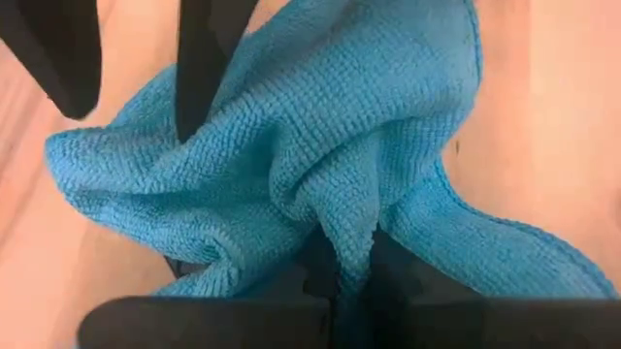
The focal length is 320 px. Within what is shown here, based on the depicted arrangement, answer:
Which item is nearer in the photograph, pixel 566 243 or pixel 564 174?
pixel 566 243

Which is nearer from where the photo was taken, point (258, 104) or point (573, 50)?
point (258, 104)

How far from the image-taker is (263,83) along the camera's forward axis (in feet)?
0.296

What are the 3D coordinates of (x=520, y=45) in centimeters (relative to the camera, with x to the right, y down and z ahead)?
(8.6, -5.4, 12.8)

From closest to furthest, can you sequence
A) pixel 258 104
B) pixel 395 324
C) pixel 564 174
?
pixel 395 324
pixel 258 104
pixel 564 174

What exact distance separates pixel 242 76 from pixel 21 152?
3.39 inches

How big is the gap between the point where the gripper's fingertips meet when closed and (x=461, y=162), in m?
0.052

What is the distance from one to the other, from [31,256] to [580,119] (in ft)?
0.679

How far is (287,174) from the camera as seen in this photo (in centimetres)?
9.1

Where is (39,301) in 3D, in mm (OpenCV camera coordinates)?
(-89, 41, 102)

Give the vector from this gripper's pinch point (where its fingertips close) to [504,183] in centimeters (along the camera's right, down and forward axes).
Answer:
(6.2, -1.6, 0.7)

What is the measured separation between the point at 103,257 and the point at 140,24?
0.090m

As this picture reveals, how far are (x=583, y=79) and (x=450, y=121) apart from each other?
0.078 meters

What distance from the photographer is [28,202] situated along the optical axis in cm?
10.8

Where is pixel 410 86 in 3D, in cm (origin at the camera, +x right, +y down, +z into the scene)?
(2.8, -2.5, 8.7)

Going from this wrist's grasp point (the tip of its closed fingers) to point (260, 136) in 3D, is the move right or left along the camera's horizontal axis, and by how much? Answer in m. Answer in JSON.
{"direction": "left", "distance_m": 0.025}

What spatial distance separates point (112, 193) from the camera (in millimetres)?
96

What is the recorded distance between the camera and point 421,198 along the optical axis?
0.336 ft

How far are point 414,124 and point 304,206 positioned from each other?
4.1cm

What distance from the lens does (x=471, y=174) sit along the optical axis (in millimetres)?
117

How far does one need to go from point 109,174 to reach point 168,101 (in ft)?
0.094

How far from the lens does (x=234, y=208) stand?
0.100 meters

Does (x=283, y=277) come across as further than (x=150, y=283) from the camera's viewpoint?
No

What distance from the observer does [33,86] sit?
11.6 cm

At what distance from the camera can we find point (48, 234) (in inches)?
4.19

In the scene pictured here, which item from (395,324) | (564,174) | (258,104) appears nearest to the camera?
(395,324)

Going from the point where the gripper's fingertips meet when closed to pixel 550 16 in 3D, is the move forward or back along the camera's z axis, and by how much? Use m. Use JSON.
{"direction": "forward", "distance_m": 0.022}
